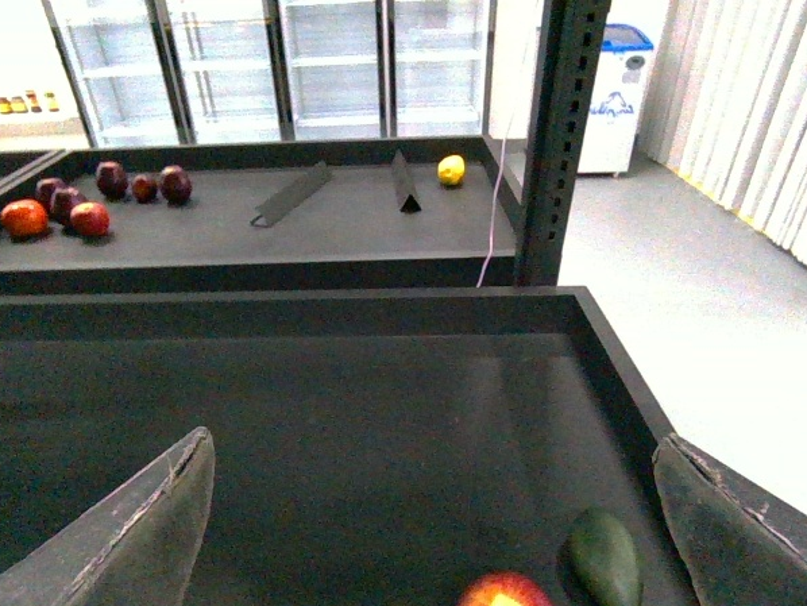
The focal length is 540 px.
Estimate depth: the green avocado seen at (x=605, y=564). Give it in mm.
~455 mm
Q: lateral offset of the green avocado seen at (x=605, y=564) from the end effector's fingertips. Give it in mm.
right 175 mm
Looking through the wrist camera, do I go up or down to face the green avocado seen at (x=605, y=564) head-on?
down
